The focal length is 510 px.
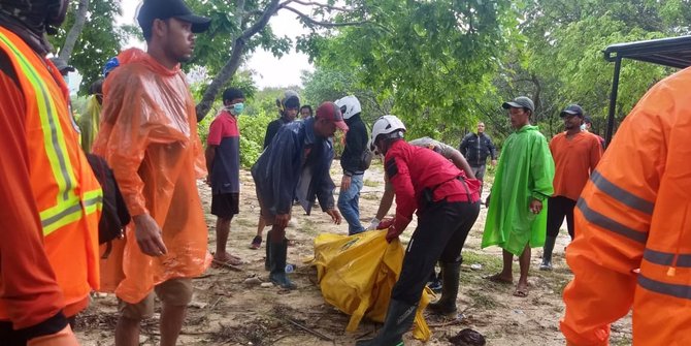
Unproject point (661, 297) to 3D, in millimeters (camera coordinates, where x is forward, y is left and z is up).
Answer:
(1249, -773, -305)

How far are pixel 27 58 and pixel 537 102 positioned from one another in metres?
22.6

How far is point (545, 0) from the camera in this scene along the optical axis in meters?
17.1

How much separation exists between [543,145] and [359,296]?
237cm

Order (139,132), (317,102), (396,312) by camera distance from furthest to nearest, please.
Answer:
1. (317,102)
2. (396,312)
3. (139,132)

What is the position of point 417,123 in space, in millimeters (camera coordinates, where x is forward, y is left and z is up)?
(7398, -1039, 718)

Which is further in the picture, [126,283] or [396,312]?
[396,312]

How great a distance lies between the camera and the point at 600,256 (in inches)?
52.6

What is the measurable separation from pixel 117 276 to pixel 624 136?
2.14 metres

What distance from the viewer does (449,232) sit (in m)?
3.57

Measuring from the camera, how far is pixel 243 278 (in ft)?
15.9

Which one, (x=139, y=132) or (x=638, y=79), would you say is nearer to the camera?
(x=139, y=132)

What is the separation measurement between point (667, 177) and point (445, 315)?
10.5 feet

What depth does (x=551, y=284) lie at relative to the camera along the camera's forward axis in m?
5.29

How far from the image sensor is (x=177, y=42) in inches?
95.0

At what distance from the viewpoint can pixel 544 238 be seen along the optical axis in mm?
5027

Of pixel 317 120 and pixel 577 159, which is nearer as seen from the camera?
pixel 317 120

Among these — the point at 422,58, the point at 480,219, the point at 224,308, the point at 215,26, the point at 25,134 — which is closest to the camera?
the point at 25,134

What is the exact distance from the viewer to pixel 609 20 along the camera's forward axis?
14.8 metres

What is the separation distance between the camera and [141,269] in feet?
7.61

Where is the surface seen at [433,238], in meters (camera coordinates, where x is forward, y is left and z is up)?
(3.48, -0.60, -0.44)

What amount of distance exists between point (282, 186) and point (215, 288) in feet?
3.61

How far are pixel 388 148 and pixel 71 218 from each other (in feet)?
8.93
